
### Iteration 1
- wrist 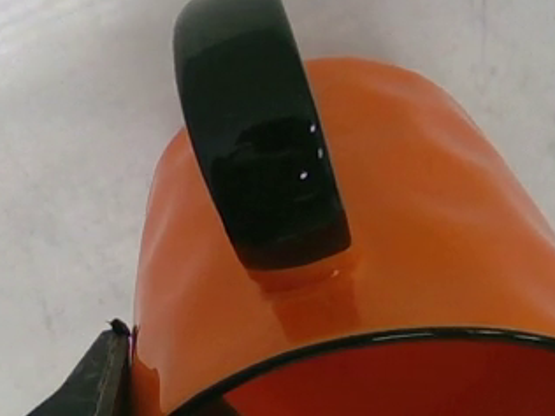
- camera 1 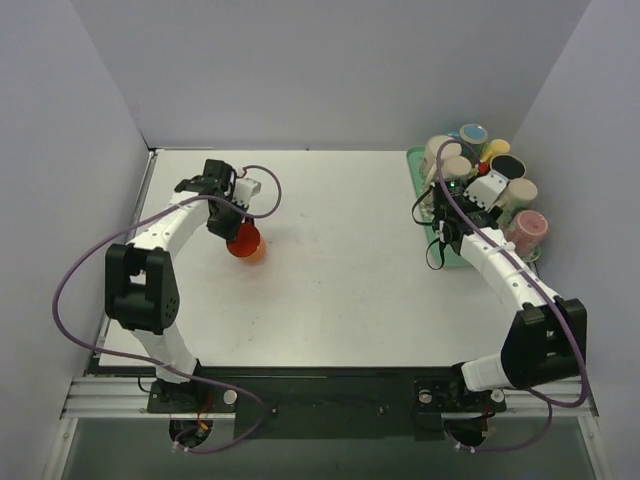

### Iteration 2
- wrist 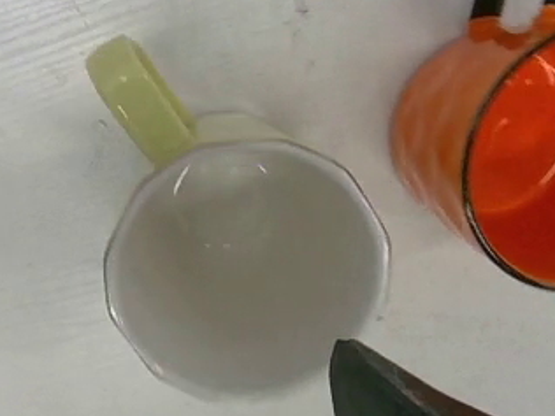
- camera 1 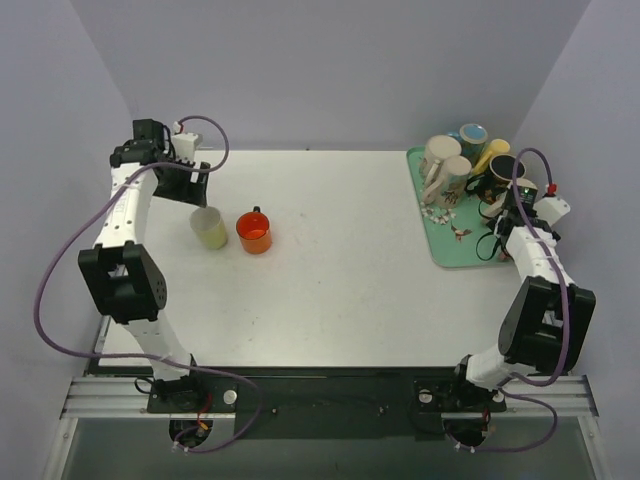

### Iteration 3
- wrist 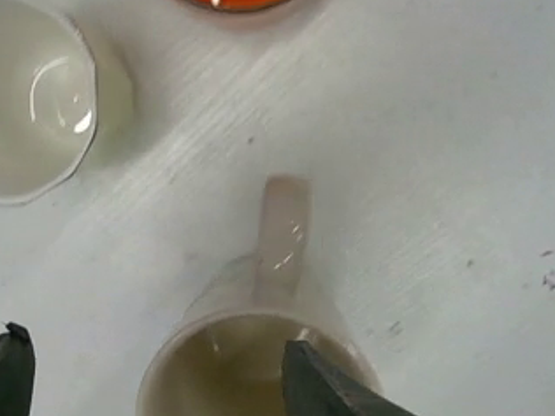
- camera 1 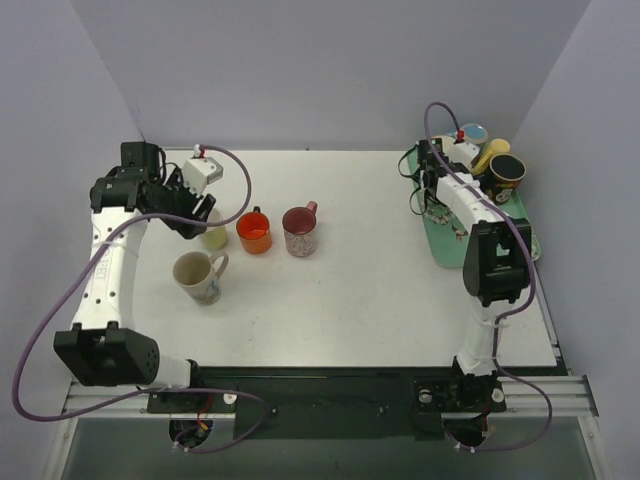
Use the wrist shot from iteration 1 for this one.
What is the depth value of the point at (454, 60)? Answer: 20.8 centimeters.
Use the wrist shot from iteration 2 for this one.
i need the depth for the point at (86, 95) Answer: 29.1 centimeters.
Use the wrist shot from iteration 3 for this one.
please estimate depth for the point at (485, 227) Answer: 38.2 centimeters.
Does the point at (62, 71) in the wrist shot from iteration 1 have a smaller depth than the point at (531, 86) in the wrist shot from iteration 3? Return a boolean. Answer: True
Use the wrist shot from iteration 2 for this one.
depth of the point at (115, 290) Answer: 19.7 centimeters.
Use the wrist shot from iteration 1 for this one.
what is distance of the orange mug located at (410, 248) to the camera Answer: 10.9 centimeters.
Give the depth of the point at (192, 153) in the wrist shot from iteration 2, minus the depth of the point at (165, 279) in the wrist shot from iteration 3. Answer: -19.1 centimeters.
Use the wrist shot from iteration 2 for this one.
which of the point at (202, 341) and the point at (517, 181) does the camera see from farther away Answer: The point at (517, 181).
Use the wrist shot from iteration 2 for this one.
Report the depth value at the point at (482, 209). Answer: 32.3 centimeters.
